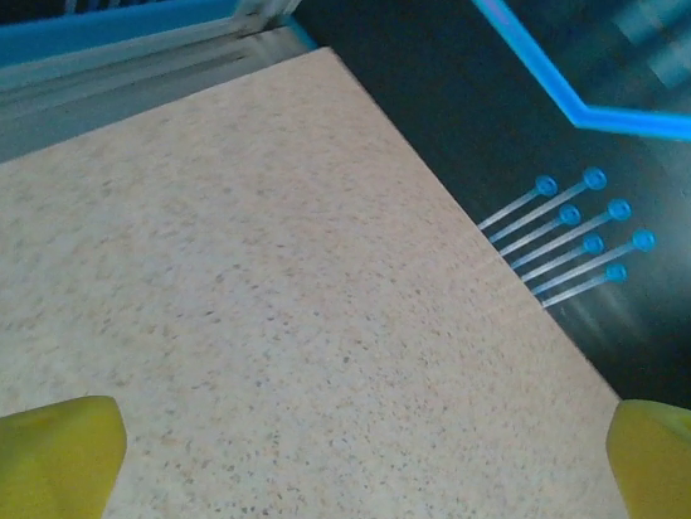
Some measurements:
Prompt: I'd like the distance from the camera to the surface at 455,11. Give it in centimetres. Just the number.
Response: 42.8

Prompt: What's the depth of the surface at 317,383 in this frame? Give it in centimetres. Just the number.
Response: 32.6

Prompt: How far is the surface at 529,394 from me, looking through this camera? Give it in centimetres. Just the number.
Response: 44.9

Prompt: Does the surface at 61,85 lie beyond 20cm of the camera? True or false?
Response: True.

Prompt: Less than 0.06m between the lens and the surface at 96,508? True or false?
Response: False.

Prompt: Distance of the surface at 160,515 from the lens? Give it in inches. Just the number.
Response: 9.6

